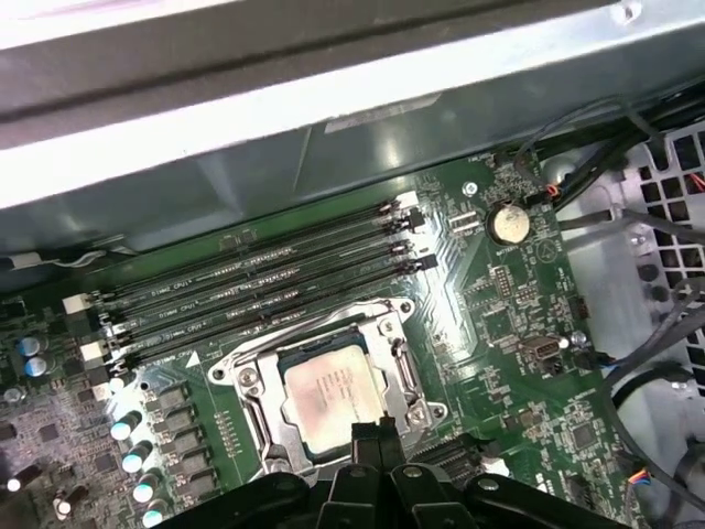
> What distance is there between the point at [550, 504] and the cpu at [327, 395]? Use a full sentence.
Measured in 3D, the distance from the point at [550, 504] to the cpu at [327, 395] is 11.9 cm.
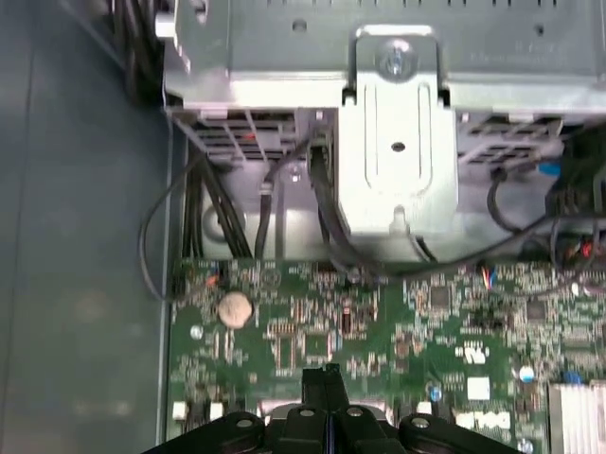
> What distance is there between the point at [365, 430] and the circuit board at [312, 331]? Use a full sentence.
Measured in 3D, the distance from the point at [365, 430] to the circuit board at [312, 331] is 13.1 cm.
